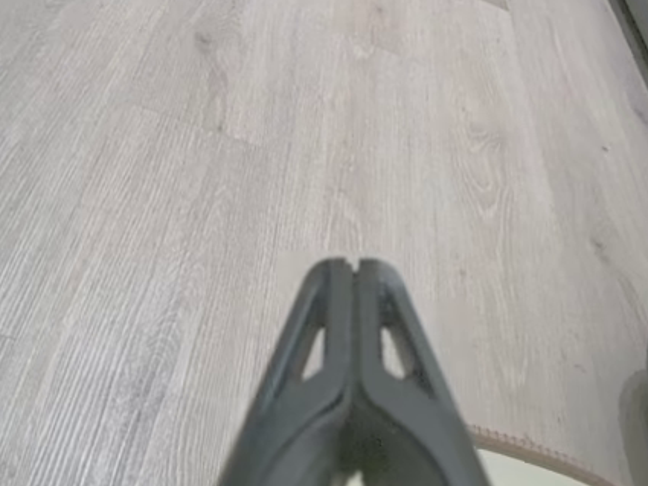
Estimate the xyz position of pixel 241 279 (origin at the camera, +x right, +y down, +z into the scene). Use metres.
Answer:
(-0.076, 0.032, 0.696)

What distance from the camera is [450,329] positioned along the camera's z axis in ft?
2.439

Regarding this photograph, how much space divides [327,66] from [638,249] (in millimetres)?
475

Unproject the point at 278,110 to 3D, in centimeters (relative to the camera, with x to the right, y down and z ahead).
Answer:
(-5.4, -15.8, 87.5)

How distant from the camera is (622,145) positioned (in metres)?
1.123

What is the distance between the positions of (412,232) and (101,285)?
338 millimetres

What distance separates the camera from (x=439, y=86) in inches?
41.04

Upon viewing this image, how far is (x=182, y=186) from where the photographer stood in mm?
744

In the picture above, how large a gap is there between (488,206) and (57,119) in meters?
0.495

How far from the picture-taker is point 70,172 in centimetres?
70.7

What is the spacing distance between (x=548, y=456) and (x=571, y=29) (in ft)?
3.479

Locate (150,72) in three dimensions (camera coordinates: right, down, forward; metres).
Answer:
(-0.195, -0.194, 0.838)

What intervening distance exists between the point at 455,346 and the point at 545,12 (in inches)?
34.03

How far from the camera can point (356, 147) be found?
0.883 meters

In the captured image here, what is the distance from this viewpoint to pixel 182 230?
2.323 feet

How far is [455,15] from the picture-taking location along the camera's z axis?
1.204m

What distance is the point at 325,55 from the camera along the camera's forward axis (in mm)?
985

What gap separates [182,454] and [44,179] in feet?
0.949
